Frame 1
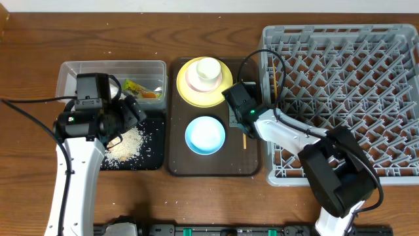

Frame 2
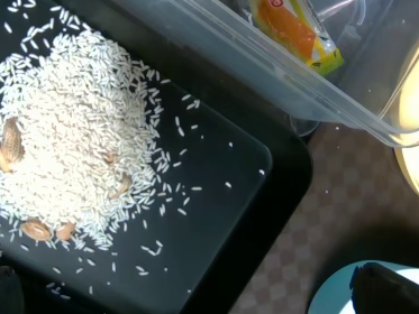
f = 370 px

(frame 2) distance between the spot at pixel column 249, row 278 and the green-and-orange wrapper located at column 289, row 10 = 179 millimeters
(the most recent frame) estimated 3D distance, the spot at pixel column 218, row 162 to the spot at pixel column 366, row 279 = 179 millimeters
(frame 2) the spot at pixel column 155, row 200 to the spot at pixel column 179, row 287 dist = 68 millimeters
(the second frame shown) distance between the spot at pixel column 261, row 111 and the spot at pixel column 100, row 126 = 107 millimeters
